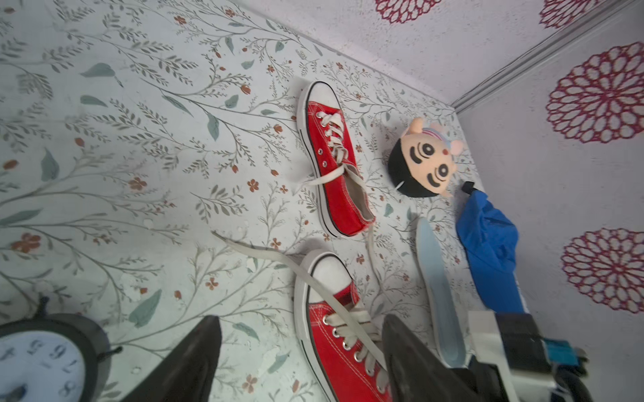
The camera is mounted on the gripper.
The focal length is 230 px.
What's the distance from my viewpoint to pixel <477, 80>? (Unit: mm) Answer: 722
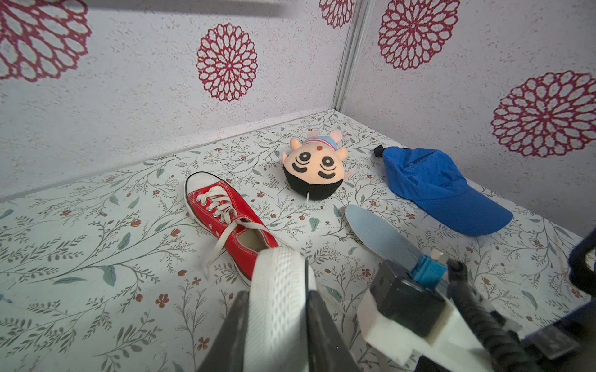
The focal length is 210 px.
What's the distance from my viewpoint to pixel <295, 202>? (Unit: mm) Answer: 435
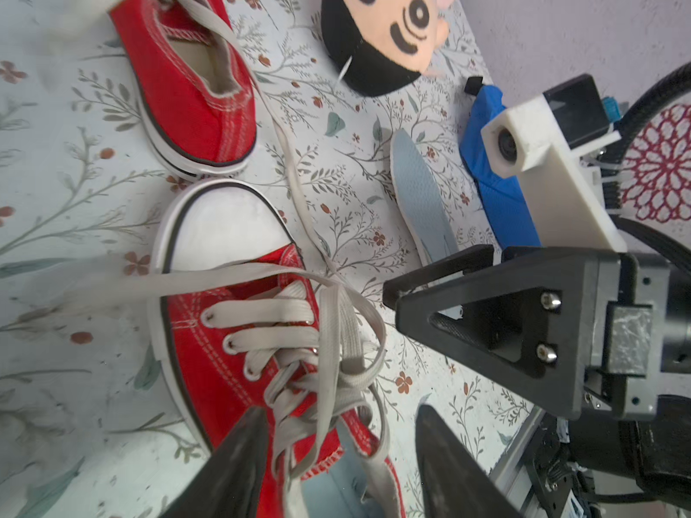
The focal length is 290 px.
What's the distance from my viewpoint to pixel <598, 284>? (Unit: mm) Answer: 112
